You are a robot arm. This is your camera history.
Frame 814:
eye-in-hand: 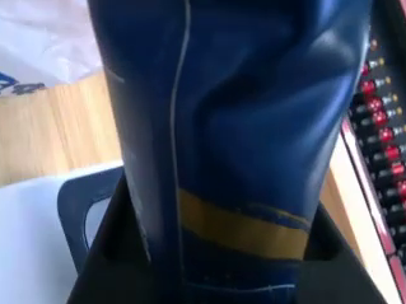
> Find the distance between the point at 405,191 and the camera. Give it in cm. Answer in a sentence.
Its depth is about 231.8 centimetres.
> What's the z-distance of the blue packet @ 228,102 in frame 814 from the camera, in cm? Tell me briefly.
Close to 4.8 centimetres.
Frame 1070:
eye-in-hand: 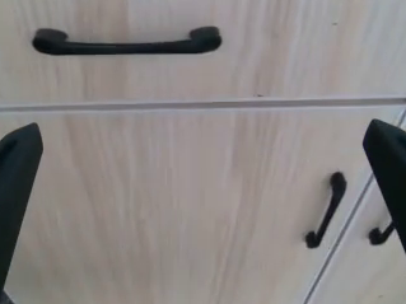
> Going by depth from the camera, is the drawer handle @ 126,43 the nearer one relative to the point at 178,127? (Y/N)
Y
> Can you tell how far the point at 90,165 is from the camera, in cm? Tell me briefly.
41.0 centimetres or so.
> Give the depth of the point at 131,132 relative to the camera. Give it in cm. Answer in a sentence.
I'd estimate 37.6 centimetres.
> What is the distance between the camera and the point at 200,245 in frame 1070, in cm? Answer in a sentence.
That's 56.1 centimetres.
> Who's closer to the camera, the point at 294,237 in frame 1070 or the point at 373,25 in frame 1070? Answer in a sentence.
I'd say the point at 373,25 in frame 1070.
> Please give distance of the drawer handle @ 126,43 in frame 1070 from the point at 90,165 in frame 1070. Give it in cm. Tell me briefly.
Roughly 16.4 centimetres.
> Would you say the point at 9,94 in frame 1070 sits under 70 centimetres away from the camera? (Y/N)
Y
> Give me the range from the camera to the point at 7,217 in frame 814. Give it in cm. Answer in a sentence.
It's about 12.7 centimetres away.
